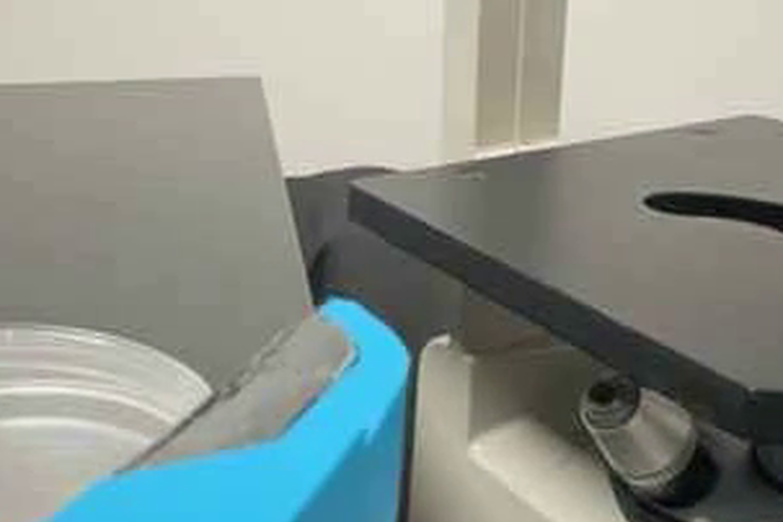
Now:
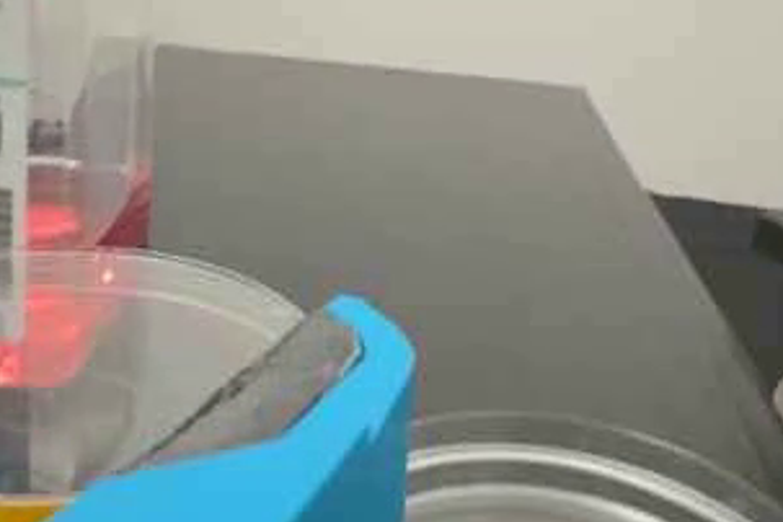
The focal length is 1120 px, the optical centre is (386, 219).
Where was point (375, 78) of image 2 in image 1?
[26, 96]
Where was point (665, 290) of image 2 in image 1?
[260, 280]
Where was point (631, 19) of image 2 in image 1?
[347, 1]
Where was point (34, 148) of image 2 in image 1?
out of view
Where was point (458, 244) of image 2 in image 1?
[40, 266]
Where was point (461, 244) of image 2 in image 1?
[44, 265]
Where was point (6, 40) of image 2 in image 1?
out of view
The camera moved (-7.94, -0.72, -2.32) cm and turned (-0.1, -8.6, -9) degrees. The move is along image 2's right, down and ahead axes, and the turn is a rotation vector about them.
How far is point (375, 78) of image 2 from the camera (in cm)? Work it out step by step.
Match in image 1: (26, 96)
Lens distortion: small
Corrected for the turn = (26, 96) rotated by (0.1, 8.6, 9) degrees = (226, 58)
Disparity in x = 226 - 375 = -149 px
Pixels from centre = 226 - 386 = -160 px
Depth = (focal length × move right - pixels from centre × move ahead) / disparity = (1120 × (-7.94) - (-160) × (-2.32)) / (-149) = (-8892.8 - 371.2) / (-149) = -9264 / (-149) = 62.2 cm
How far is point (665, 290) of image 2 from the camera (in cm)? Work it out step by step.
Match in image 1: (260, 280)
Lens distortion: small
Corrected for the turn = (260, 280) rotated by (0.1, 8.6, 9) degrees = (420, 270)
Disparity in x = 420 - 665 = -245 px
Pixels from centre = 420 - 386 = 34 px
Depth = (focal length × move right - pixels from centre × move ahead) / disparity = (1120 × (-7.94) - 34 × (-2.32)) / (-245) = (-8892.8 - (-78.88)) / (-245) = -8813.92 / (-245) = 36.0 cm
